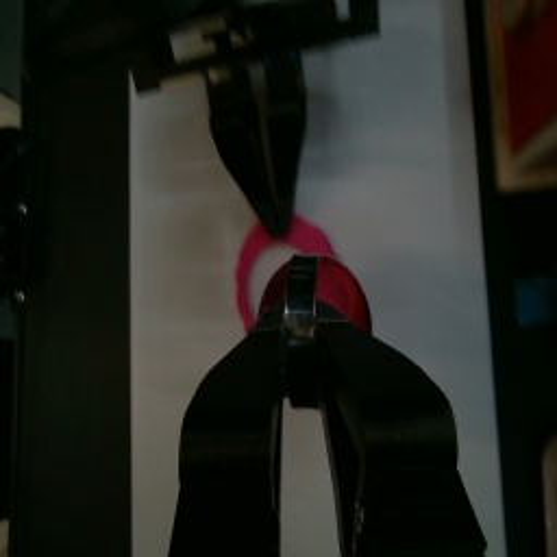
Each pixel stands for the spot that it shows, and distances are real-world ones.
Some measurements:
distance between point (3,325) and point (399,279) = 31 centimetres.
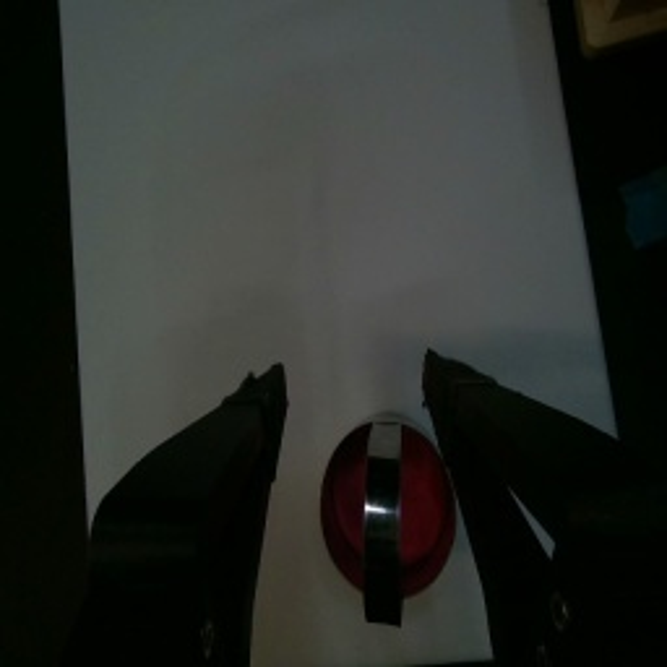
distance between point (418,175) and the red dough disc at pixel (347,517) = 13 centimetres.
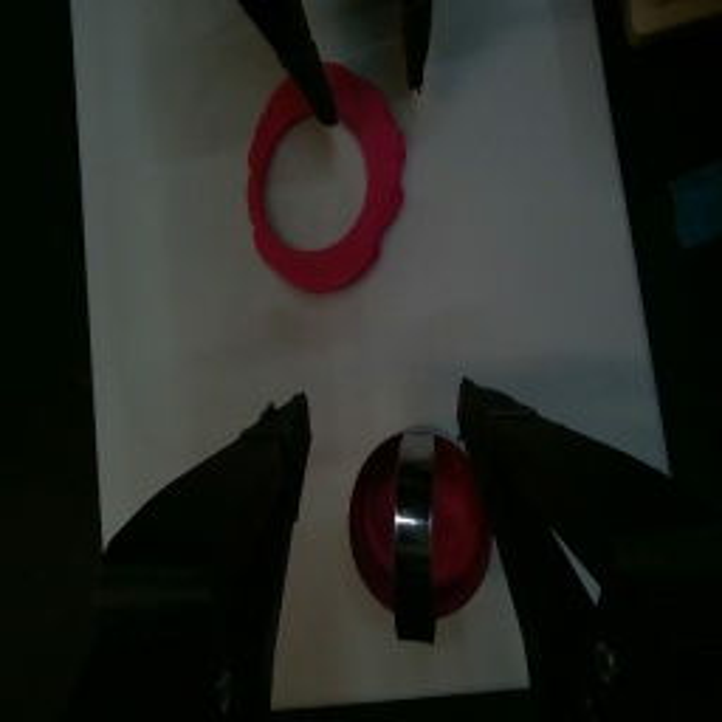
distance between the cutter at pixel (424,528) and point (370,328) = 8 centimetres.
